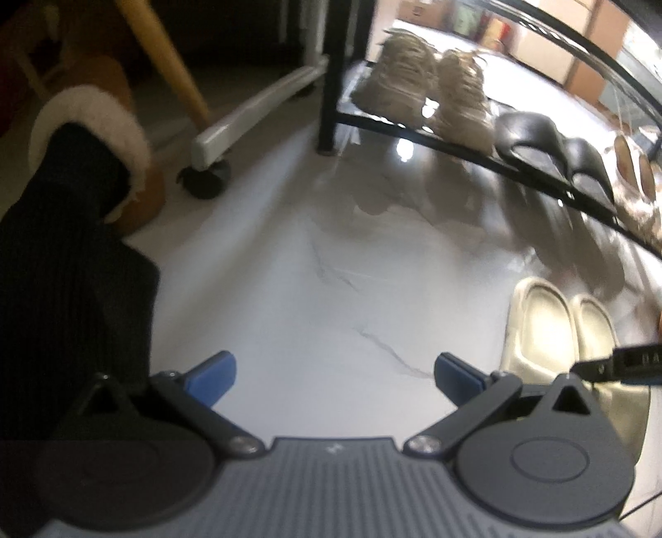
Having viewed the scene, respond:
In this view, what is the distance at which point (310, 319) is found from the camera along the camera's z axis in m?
0.243

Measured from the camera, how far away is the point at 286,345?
0.229m

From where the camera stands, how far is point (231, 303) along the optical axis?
0.789ft

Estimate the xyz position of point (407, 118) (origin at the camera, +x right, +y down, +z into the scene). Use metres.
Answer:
(0.087, -0.192, 0.316)

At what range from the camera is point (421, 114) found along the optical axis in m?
0.320

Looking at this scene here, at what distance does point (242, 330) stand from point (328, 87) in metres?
0.264

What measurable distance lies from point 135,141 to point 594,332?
0.537 m

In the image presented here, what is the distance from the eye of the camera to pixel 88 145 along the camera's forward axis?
194 millimetres

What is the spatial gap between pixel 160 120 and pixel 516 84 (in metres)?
1.412

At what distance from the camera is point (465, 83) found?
12.84 inches

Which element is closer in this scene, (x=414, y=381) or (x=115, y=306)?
(x=115, y=306)

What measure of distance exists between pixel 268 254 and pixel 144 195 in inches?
5.41

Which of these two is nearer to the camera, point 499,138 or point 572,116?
point 499,138

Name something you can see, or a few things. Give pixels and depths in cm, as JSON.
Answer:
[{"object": "black shoe rack", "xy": [454, 149], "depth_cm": 33.0}, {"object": "fur-trimmed boot", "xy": [104, 137], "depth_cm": 20.7}, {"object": "cream slippers", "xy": [567, 331], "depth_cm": 27.0}]

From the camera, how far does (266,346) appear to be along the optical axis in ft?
0.739

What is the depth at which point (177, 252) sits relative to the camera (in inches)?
10.24

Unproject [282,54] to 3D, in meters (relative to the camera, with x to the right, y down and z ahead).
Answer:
(-0.075, -0.359, 0.387)
